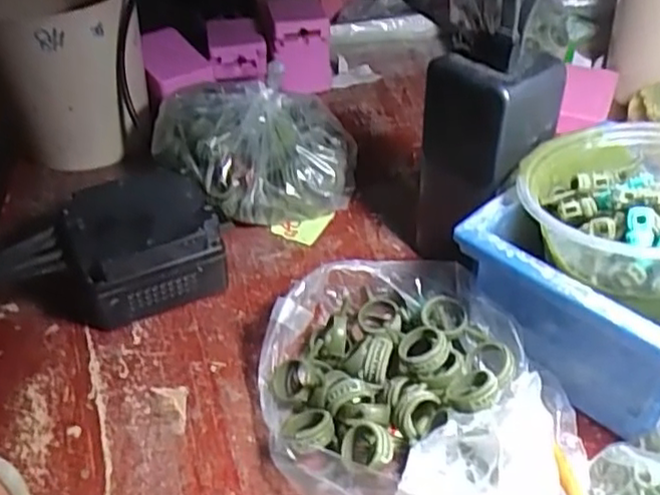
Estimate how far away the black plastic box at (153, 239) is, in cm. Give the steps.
Endpoints: (67, 268), (219, 222)
Physical size: about 9.3 cm
Size in pixels = sqrt((219 - 67)^2 + (268 - 222)^2) = 159 px
Focal length: about 670 px
Depth = focal length * physical size / size in pixels = 670 * 9.3 / 159 = 39.2 cm
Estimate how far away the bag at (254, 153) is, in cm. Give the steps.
Endpoints: (150, 150), (357, 150)
Physical size: about 14.1 cm
Size in pixels = 357 - 150 = 207 px
Depth = focal length * physical size / size in pixels = 670 * 14.1 / 207 = 45.6 cm
